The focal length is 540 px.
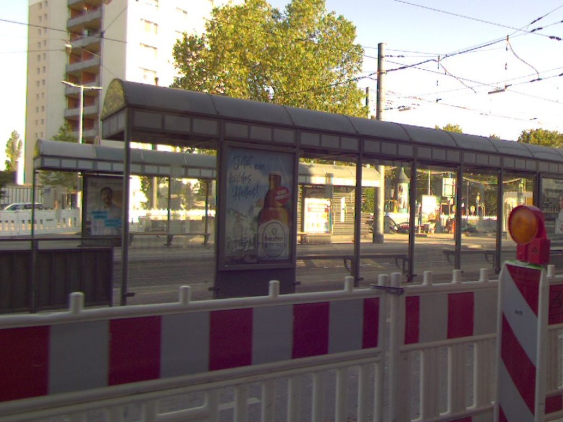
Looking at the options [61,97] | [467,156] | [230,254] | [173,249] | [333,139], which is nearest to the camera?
[230,254]

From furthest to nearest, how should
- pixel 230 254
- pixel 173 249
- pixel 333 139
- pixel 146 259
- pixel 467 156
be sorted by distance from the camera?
pixel 173 249 → pixel 146 259 → pixel 467 156 → pixel 333 139 → pixel 230 254

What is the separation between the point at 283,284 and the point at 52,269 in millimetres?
3280

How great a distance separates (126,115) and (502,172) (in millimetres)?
10178

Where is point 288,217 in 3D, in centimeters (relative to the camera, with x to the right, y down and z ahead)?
(13, 10, 880)

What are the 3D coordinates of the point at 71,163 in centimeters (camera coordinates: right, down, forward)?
(-572, -127, 1581)

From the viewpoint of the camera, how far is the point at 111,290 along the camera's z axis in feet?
29.2

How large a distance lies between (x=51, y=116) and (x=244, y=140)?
74.0m

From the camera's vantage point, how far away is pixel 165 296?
817 cm

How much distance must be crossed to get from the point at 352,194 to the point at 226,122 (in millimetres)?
2634

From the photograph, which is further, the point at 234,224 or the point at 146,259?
the point at 146,259

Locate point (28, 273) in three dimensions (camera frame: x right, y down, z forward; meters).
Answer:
(-3.05, 0.73, 7.07)

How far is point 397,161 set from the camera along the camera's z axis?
1197 centimetres

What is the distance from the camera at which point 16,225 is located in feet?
73.8

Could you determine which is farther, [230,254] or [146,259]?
[146,259]

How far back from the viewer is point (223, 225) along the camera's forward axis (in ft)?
27.2

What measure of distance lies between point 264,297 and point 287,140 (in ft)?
8.08

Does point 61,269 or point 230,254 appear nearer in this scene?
point 61,269

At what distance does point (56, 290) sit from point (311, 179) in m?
13.1

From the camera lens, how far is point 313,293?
28.3 ft

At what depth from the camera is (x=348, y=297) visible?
8.37 m

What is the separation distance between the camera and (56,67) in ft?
245

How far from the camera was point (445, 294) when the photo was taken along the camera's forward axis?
8702 millimetres
